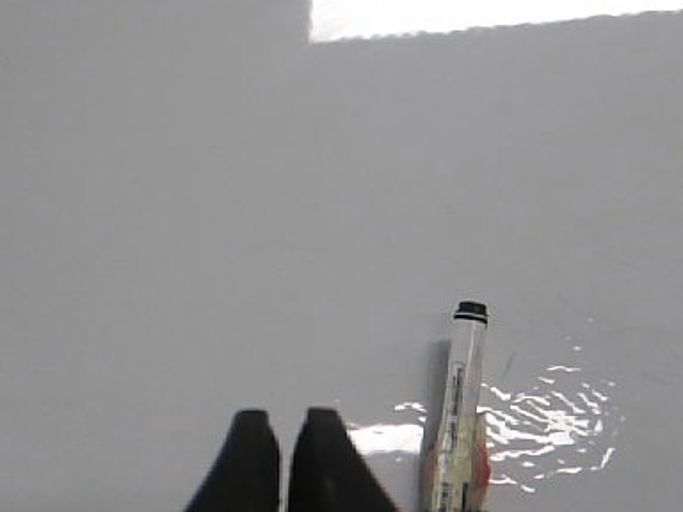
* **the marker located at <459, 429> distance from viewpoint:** 393 millimeters
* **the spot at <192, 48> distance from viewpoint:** 449 millimeters
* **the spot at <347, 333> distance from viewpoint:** 423 millimeters
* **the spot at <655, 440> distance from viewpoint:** 428 millimeters
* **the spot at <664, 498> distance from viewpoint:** 422 millimeters
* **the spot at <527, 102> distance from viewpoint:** 459 millimeters
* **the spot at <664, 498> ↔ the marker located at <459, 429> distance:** 106 millimeters
